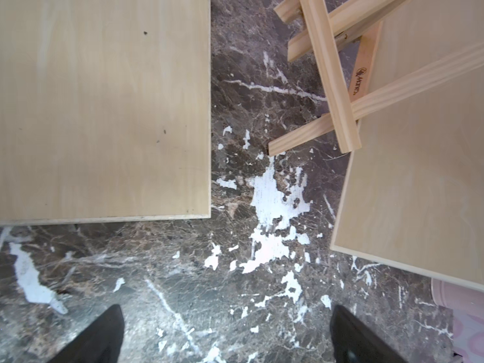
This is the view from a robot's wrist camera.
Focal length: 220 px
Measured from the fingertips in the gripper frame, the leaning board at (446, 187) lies nineteen centimetres right, one centimetre up and eleven centimetres forward.
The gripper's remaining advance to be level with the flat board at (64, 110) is nine centimetres.
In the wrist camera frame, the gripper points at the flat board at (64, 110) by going up.
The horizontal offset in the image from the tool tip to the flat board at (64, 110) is eleven centimetres left.
